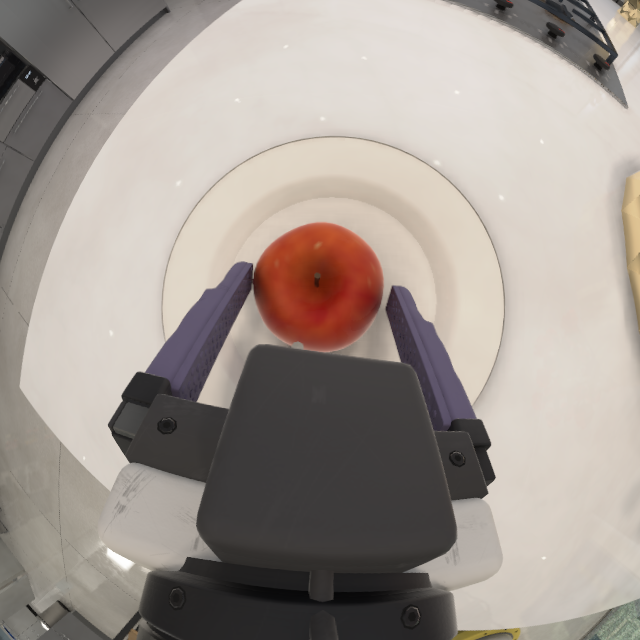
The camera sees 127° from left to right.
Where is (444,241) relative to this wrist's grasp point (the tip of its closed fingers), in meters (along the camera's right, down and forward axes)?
(0.093, -0.039, 0.031)

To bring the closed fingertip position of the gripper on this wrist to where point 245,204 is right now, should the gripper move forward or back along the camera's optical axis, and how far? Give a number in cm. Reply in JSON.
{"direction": "forward", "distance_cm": 4.6}

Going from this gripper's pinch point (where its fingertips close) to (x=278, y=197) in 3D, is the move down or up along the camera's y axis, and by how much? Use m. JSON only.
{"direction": "up", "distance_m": 0.079}

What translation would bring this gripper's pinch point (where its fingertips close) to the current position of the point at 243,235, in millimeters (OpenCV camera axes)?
(-62, -48, 53)

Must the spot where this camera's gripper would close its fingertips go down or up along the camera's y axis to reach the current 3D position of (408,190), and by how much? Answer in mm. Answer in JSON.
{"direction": "up", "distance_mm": 81}

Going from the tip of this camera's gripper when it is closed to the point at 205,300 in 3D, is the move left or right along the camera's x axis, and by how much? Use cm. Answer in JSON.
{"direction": "left", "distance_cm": 5.1}

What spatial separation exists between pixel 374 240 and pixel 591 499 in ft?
1.26

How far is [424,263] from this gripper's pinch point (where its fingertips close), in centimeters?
9.3

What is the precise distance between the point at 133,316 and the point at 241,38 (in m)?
0.39

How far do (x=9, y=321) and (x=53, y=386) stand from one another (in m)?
2.44

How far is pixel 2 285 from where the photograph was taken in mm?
1402

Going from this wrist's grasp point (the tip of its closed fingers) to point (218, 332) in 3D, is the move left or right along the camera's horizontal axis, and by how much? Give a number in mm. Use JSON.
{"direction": "left", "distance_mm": 42}

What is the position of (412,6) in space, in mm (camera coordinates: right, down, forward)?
(141, -479, 236)

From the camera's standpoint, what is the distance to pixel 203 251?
21.4 centimetres

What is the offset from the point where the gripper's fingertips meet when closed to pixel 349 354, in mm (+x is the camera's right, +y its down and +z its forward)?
(21, 45, 44)

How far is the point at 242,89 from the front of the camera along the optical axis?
24.3cm

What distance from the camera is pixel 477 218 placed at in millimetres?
193

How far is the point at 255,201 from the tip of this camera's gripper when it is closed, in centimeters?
10.2

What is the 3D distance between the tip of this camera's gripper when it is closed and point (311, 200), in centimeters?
9.4

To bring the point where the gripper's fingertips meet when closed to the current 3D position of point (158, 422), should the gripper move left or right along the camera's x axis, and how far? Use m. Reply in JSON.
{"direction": "left", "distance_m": 0.037}
